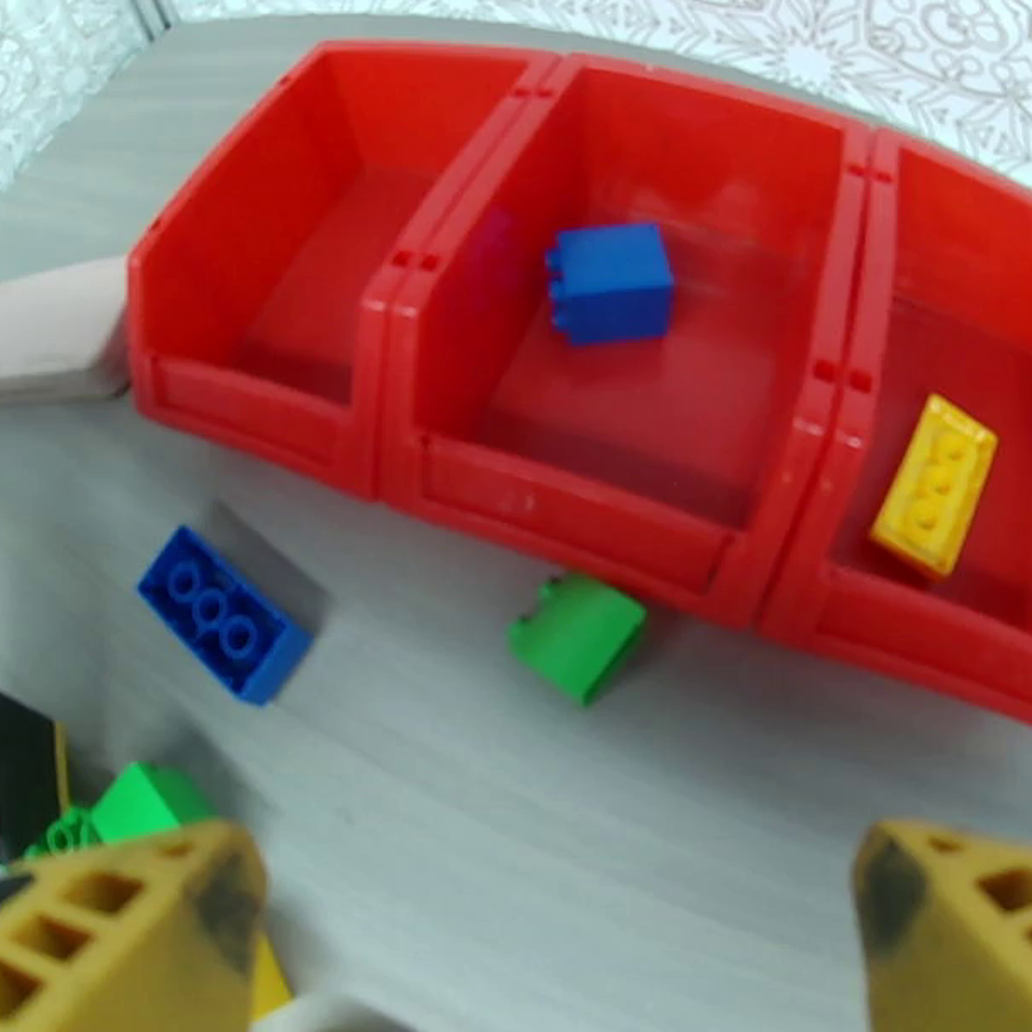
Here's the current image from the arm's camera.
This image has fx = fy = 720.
To be horizontally centred in the photo, the yellow brick seen at 934,484 would need to move left.
To place the yellow brick seen at 934,484 at the blue brick seen at 610,284, the robot would have to move it horizontally to the left in the image.
Along the image's vertical axis, the yellow brick seen at 934,484 is displaced from the blue brick seen at 610,284 in this direction: down.
